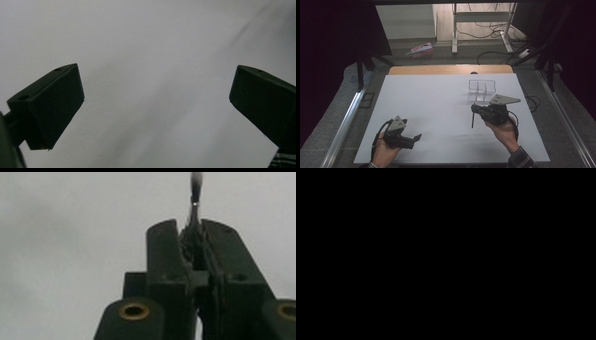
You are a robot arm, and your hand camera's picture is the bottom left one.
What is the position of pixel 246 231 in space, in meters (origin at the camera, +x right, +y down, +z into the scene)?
(0.087, -0.022, 0.330)

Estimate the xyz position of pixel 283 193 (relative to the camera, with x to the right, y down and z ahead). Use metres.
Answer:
(0.129, -0.060, 0.355)

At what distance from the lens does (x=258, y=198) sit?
1.167ft

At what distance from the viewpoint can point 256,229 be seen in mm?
329

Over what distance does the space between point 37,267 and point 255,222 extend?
202 millimetres

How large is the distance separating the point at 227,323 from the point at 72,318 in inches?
9.37

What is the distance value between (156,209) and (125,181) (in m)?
0.064

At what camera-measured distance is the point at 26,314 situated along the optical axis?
312mm

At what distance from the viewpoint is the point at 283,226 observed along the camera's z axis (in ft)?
1.070

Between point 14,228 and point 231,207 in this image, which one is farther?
point 14,228

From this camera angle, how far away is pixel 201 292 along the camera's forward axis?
0.089 m

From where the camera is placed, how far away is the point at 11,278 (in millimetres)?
344

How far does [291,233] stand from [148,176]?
0.169 m

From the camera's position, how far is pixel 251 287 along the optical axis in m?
0.078

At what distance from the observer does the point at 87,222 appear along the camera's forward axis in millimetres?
377

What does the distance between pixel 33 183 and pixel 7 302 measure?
0.172 m

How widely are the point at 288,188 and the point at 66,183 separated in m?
0.241

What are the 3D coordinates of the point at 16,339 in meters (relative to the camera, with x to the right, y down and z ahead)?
(-0.103, 0.065, 0.298)

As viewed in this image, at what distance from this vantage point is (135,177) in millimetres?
414
